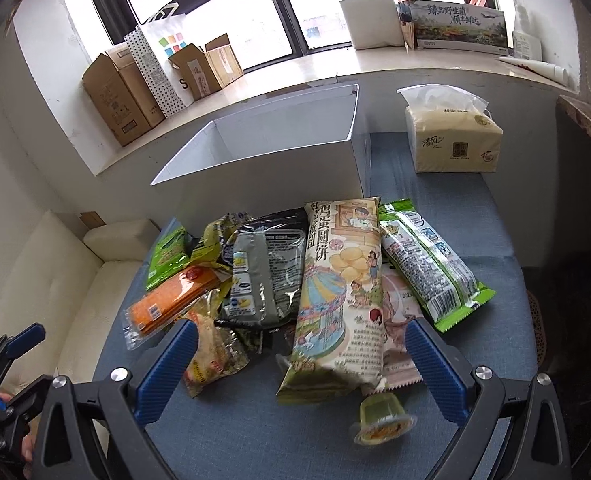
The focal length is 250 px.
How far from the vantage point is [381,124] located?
41.6 centimetres

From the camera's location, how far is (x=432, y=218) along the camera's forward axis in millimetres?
265

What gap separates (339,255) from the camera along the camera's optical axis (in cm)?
18.7

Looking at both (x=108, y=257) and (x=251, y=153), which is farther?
(x=108, y=257)

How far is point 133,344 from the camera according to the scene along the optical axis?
225 mm

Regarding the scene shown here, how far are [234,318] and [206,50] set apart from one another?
42.83 inches

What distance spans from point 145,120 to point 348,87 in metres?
0.743

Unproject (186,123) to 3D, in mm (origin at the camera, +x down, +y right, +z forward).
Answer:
(-274, -254, 499)

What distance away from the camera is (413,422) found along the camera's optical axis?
14.1 centimetres

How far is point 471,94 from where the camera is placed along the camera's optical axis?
0.217 metres

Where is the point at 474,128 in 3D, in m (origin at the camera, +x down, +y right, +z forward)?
(-0.150, 0.234, 0.240)

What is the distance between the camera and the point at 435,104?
0.866ft

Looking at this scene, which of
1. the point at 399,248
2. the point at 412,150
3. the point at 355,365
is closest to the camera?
the point at 355,365

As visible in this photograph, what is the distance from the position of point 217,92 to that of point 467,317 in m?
0.871

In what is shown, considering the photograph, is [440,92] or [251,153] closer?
[440,92]

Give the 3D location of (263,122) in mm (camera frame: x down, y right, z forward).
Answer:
(-213, -58, 415)

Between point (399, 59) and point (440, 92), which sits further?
point (399, 59)

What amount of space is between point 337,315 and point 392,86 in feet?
1.308

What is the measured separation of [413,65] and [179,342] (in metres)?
0.504

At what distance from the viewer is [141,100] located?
0.653m

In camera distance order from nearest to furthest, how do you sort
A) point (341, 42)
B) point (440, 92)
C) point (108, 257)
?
1. point (440, 92)
2. point (341, 42)
3. point (108, 257)

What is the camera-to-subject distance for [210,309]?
223mm

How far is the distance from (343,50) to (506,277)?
2.666ft
